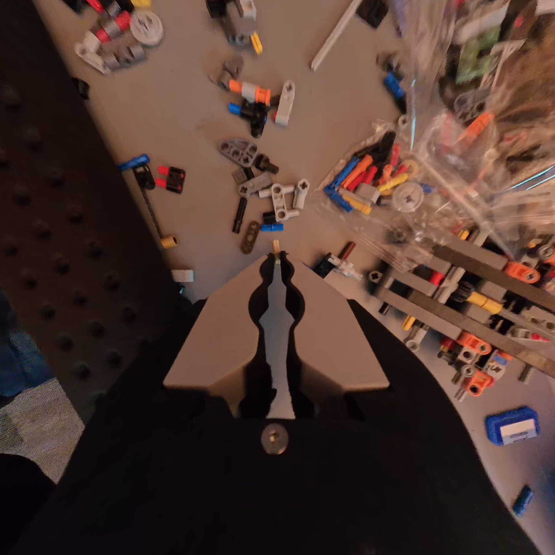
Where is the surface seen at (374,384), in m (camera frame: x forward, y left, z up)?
(0.064, -0.027, -0.029)

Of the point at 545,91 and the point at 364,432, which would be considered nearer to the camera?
the point at 364,432

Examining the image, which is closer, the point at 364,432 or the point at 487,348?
the point at 364,432

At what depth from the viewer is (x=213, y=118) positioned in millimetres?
153

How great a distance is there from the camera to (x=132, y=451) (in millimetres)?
47

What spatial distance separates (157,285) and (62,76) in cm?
13.1

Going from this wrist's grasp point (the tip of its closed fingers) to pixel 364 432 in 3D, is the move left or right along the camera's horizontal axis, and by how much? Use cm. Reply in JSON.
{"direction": "right", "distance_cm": 1.8}

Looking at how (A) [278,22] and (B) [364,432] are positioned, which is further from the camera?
(A) [278,22]

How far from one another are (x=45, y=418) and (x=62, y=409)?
0.257 feet

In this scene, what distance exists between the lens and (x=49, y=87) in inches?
5.11

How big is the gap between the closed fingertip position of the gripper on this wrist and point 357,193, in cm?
6.7

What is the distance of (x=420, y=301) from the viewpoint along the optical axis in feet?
0.483

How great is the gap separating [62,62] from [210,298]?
0.561ft

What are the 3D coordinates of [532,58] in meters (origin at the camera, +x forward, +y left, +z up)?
(0.129, -0.141, 0.121)

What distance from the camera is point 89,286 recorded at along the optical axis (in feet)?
0.463

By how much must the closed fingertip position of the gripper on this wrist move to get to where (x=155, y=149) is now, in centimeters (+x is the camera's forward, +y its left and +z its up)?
(0.2, 8.1, 7.0)

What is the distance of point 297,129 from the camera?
0.155 meters

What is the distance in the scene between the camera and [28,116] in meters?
0.128

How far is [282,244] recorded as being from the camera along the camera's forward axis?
164 mm

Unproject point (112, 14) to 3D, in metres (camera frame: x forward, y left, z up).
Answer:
(0.140, 0.099, 0.158)

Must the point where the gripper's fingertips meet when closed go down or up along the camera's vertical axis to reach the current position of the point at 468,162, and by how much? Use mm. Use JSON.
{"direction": "up", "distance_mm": 58}

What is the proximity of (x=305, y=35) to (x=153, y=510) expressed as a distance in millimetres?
225

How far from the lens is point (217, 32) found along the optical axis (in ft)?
0.482

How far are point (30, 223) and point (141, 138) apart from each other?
84 mm

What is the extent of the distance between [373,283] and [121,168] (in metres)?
0.187
